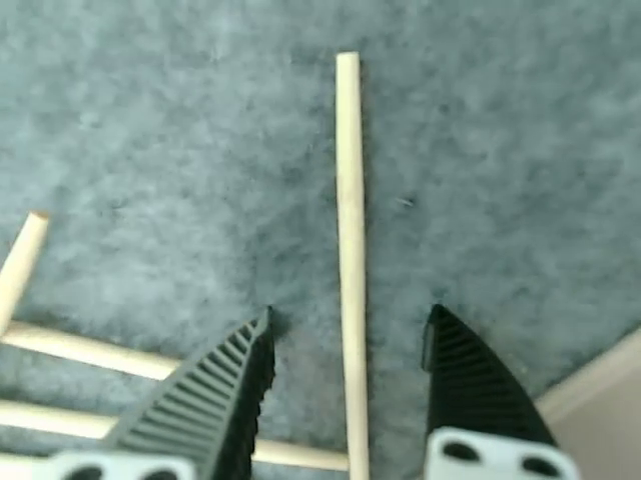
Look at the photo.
3D dist the surface at [326, 326] to the single chopstick seen at [350, 200]:
35 mm
camera range gap the single chopstick seen at [350, 200] over the surface at [445, 446]:
26 mm
depth at the surface at [326, 326]:
115 mm
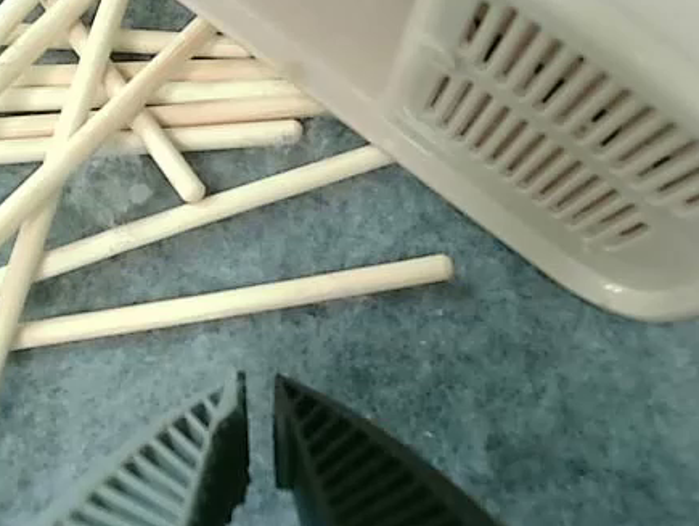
3D dist the wooden chopsticks seen at [55, 152] to the basket seen at [584, 119]:
112 mm
camera range gap the wooden chopsticks seen at [55, 152] over the basket seen at [584, 119]:
48 mm
depth at the grey tabletop seen at [584, 425]:
146 mm
